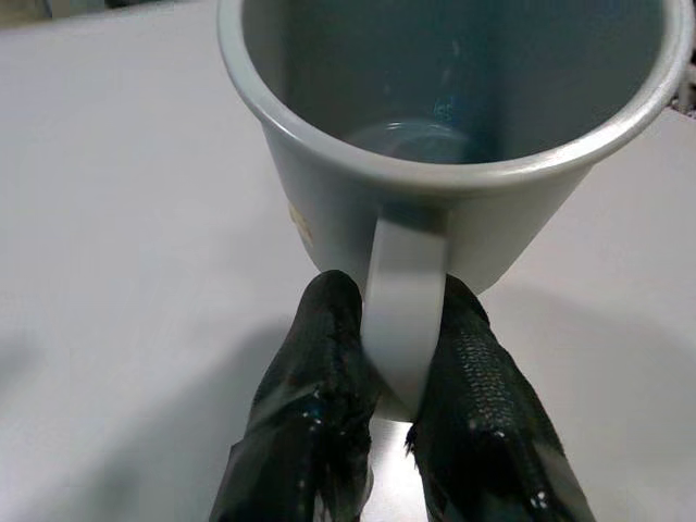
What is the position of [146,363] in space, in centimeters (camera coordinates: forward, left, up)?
(18.8, 8.7, -4.6)

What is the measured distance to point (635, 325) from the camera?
0.759 feet

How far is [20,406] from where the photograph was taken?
174mm

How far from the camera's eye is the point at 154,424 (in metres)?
0.173

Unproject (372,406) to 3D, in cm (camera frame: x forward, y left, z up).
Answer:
(6.6, -0.3, -2.2)

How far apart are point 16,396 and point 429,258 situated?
0.188 metres

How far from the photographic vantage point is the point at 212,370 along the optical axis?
0.623ft

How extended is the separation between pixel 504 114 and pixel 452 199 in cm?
8.6

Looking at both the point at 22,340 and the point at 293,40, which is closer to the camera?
the point at 293,40

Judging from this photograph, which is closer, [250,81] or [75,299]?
[250,81]

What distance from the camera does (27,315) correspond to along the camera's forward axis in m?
0.195

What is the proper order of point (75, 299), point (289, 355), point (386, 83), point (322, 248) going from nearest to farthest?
point (289, 355) → point (322, 248) → point (386, 83) → point (75, 299)

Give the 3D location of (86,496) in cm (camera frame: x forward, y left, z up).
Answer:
(15.8, 9.4, -8.6)

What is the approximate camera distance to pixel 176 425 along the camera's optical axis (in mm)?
174

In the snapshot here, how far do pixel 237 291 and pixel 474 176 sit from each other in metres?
0.170

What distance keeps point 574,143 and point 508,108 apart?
0.237ft

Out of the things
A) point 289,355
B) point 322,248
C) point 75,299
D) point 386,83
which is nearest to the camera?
point 289,355

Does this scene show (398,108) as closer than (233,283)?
Yes

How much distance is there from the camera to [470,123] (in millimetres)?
150

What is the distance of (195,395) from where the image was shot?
0.182 meters

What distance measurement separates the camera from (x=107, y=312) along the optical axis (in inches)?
7.90

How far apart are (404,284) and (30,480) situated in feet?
0.561

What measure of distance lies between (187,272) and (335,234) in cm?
15.3
